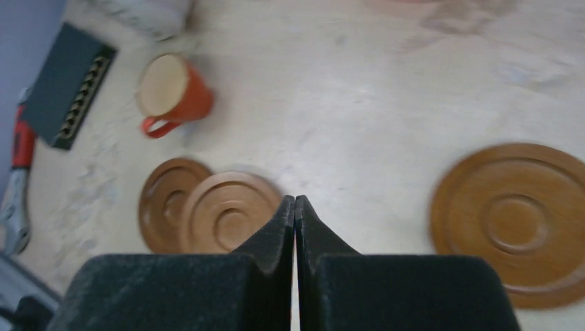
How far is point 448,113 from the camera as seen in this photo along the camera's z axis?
0.762 feet

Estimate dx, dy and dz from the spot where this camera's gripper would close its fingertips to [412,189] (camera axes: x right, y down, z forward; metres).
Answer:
(0.091, 0.000, 0.086)

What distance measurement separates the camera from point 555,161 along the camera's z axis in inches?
7.58

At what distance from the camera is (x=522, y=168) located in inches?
7.83

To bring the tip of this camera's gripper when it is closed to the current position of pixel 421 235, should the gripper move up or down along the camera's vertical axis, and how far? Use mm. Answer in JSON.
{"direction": "down", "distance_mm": 34}

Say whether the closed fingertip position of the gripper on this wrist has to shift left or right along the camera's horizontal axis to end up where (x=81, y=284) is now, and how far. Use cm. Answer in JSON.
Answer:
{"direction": "left", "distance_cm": 2.2}

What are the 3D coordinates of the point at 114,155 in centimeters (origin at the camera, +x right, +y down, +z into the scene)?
(-23.3, -1.9, 37.8)

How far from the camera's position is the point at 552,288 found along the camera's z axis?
19.0cm

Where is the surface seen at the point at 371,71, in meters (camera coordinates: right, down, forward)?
(0.064, -0.087, 0.261)

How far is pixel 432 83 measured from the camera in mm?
240

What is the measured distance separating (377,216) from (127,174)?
11.81 inches

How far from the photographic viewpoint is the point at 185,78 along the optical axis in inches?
10.70

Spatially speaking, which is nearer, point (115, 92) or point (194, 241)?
point (194, 241)

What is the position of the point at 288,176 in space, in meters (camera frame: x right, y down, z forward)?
(-0.009, 0.006, 0.279)

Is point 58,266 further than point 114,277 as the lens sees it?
Yes

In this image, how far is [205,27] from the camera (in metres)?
0.35

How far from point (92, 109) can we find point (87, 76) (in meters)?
0.05

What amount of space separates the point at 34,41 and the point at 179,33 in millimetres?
307

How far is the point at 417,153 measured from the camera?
237 mm

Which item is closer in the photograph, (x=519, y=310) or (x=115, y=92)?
(x=519, y=310)

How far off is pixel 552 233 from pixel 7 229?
0.63 meters

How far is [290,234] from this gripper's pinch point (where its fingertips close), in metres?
0.05

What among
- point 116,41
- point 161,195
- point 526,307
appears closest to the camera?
point 526,307

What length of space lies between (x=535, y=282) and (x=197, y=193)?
27.3 centimetres

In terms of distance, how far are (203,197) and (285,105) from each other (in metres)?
0.12

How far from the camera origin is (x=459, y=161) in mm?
216

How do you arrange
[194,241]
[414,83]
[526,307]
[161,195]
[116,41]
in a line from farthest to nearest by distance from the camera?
[116,41]
[161,195]
[194,241]
[414,83]
[526,307]
